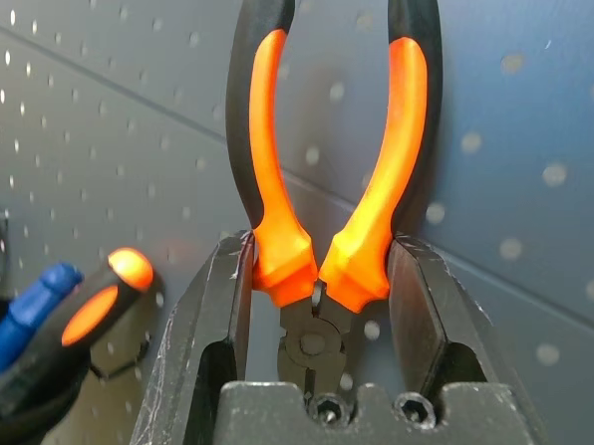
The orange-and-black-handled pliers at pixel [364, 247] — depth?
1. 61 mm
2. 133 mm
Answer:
2
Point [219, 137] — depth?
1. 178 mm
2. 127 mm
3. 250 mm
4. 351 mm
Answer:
1
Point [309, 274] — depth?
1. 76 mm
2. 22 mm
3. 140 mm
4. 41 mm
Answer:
3
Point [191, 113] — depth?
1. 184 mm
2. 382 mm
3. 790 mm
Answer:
1
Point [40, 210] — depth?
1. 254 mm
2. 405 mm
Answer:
1
